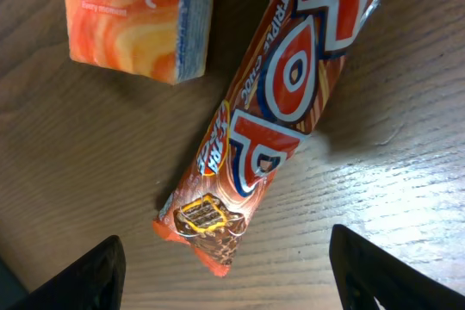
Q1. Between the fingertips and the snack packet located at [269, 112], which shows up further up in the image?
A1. The snack packet located at [269, 112].

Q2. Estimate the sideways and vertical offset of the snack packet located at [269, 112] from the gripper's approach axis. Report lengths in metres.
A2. 0.017 metres to the right and 0.045 metres up.

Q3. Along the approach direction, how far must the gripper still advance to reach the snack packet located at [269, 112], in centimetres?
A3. 1.9 centimetres.

